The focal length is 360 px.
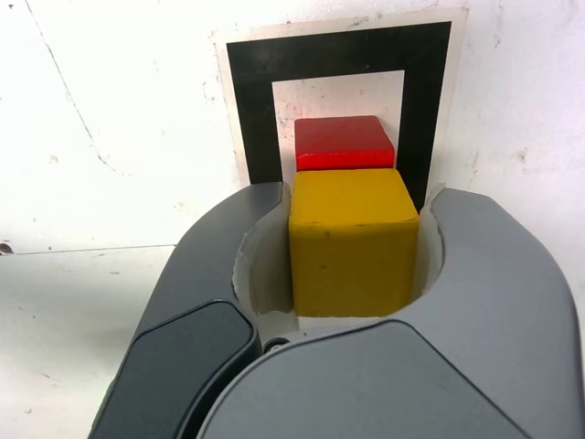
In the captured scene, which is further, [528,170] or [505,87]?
[528,170]

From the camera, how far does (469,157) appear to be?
0.19 m

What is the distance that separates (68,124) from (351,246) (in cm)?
15.9

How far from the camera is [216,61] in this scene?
0.16 meters

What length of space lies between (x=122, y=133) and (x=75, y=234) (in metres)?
0.08

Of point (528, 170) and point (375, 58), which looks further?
point (528, 170)

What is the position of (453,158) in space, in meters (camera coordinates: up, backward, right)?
(0.033, -0.188, 0.087)

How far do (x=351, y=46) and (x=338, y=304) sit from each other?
0.11m

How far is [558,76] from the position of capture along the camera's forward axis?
0.16 m

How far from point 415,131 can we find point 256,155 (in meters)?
0.08

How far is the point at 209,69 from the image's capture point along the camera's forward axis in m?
0.16

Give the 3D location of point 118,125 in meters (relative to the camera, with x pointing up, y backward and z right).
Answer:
(0.047, -0.178, -0.086)

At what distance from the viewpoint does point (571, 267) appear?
0.23 meters

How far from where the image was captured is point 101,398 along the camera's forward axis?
333 millimetres

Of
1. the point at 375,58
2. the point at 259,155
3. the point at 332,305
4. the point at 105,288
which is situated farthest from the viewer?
the point at 105,288

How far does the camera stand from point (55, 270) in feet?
0.78

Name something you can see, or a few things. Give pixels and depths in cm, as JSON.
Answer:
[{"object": "red cube", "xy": [344, 142], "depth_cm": 15.1}, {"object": "yellow cube", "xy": [351, 239], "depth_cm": 10.6}]

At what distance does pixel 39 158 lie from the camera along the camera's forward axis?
0.19 m
